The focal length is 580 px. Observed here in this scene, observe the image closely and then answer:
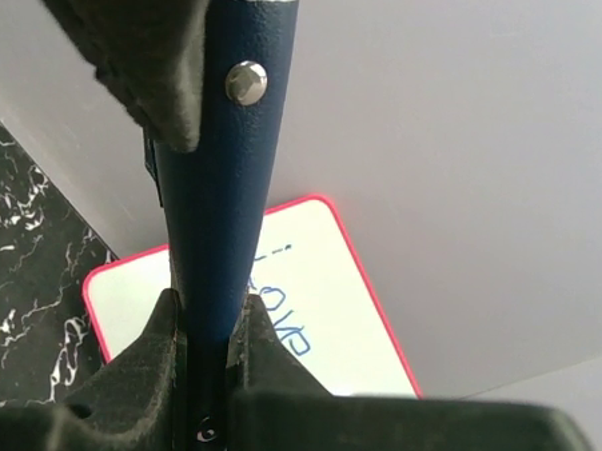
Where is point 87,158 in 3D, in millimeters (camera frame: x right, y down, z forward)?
(-246, -77, 645)

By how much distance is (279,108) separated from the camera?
9.3cm

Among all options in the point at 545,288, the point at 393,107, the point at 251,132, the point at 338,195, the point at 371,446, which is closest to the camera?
the point at 371,446

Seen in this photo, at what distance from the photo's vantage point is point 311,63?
59.7 cm

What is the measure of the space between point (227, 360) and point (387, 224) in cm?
59.8

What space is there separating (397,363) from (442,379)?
16.9 cm

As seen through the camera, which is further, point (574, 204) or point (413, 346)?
point (413, 346)

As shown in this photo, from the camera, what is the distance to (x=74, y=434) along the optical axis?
3.7 cm

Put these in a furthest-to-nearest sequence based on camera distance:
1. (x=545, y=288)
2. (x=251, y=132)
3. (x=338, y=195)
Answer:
1. (x=545, y=288)
2. (x=338, y=195)
3. (x=251, y=132)

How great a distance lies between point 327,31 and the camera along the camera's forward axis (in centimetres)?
58.2

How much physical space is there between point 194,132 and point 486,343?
74.3cm

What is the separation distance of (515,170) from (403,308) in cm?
21.2

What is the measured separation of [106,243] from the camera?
0.679m

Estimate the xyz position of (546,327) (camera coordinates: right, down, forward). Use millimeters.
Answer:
(304, 128, 751)

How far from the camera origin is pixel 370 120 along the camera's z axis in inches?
24.74

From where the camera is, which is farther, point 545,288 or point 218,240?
point 545,288

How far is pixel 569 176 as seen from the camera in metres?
0.661

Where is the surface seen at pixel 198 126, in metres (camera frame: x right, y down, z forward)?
(-0.015, -0.014, 0.081)

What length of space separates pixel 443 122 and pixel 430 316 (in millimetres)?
250

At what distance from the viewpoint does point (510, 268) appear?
712mm

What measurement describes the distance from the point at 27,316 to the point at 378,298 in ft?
1.352

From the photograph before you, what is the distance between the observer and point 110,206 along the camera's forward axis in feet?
2.211

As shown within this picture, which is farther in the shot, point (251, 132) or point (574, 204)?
point (574, 204)
